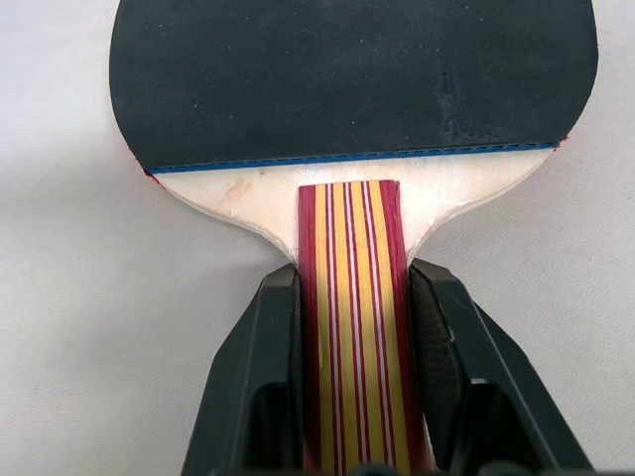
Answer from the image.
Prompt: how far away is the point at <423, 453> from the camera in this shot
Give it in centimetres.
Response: ~7.5 centimetres

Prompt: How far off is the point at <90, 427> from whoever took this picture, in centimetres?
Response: ~10.2 centimetres

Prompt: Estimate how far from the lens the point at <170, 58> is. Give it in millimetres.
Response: ~115 millimetres

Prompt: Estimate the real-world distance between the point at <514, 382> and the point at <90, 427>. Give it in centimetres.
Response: ~10.2 centimetres

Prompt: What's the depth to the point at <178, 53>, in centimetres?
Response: ~11.6 centimetres

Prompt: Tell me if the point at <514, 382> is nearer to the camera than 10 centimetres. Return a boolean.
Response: true

